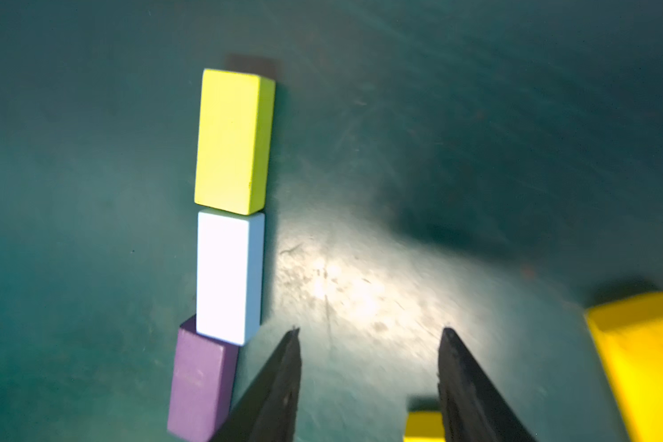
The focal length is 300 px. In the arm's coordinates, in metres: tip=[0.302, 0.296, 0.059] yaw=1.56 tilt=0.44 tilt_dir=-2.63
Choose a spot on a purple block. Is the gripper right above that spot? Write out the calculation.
Purple block: pixel (207, 358)
Going straight down, the gripper lands at: (386, 294)
Offset right in the image ≈ -0.090 m
Offset up in the image ≈ -0.035 m
Image right, in the arm's axes = (cos(yaw), sin(yaw)) = (cos(1.56), sin(1.56)) = (0.011, 1.000)
Image up, in the arm's axes = (-sin(yaw), cos(yaw)) = (-1.000, 0.011)
Move = offset right * image right + offset up * image up = -0.090 * (0.011, 1.000) + (-0.035) * (-1.000, 0.011) = (0.034, -0.090) m
New position = tip + move = (0.302, 0.296) + (0.034, -0.090) = (0.336, 0.206) m
Length of the move = sqrt(0.034^2 + (-0.090)^2) = 0.096 m
Lined up (within 0.02 m)? 0.096 >= 0.02, so no
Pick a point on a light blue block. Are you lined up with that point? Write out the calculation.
Light blue block: pixel (230, 235)
Going straight down, the gripper lands at: (386, 294)
Offset right in the image ≈ -0.072 m
Offset up in the image ≈ 0.025 m
Image right, in the arm's axes = (cos(yaw), sin(yaw)) = (cos(1.56), sin(1.56)) = (0.011, 1.000)
Image up, in the arm's axes = (-sin(yaw), cos(yaw)) = (-1.000, 0.011)
Move = offset right * image right + offset up * image up = -0.072 * (0.011, 1.000) + 0.025 * (-1.000, 0.011) = (-0.026, -0.072) m
New position = tip + move = (0.302, 0.296) + (-0.026, -0.072) = (0.276, 0.224) m
Length of the move = sqrt((-0.026)^2 + (-0.072)^2) = 0.077 m
Lined up (within 0.02 m)? 0.077 >= 0.02, so no
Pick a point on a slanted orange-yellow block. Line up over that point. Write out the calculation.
Slanted orange-yellow block: pixel (236, 103)
Going straight down, the gripper lands at: (386, 294)
Offset right in the image ≈ -0.066 m
Offset up in the image ≈ 0.081 m
Image right, in the arm's axes = (cos(yaw), sin(yaw)) = (cos(1.56), sin(1.56)) = (0.011, 1.000)
Image up, in the arm's axes = (-sin(yaw), cos(yaw)) = (-1.000, 0.011)
Move = offset right * image right + offset up * image up = -0.066 * (0.011, 1.000) + 0.081 * (-1.000, 0.011) = (-0.082, -0.065) m
New position = tip + move = (0.302, 0.296) + (-0.082, -0.065) = (0.220, 0.231) m
Length of the move = sqrt((-0.082)^2 + (-0.065)^2) = 0.105 m
Lined up before moving (within 0.02 m)? 0.105 >= 0.02, so no
